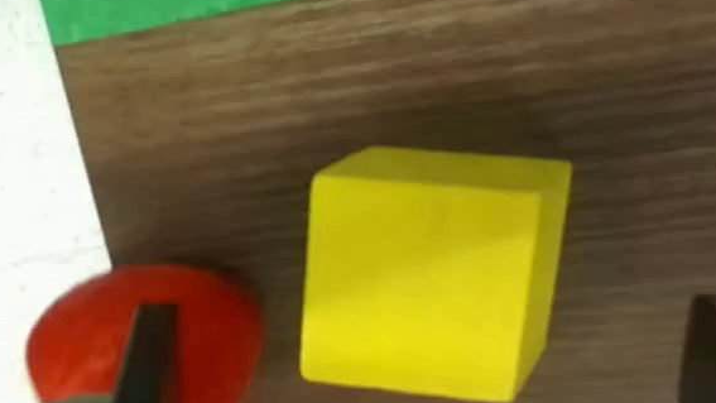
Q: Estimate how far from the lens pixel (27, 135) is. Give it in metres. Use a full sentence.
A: The z-distance from the camera to pixel (27, 135) is 0.919 metres.
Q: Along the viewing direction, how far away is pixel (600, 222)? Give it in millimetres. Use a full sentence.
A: In this image, the depth of pixel (600, 222) is roughly 189 millimetres.
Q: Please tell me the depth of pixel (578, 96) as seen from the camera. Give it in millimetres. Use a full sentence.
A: In camera coordinates, pixel (578, 96) has a depth of 182 millimetres.
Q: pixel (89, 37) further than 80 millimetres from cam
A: yes
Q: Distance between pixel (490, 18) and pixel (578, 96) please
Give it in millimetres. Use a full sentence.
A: The distance from pixel (490, 18) to pixel (578, 96) is 23 millimetres.
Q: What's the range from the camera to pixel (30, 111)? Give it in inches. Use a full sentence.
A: In camera coordinates, pixel (30, 111) has a depth of 35.9 inches.
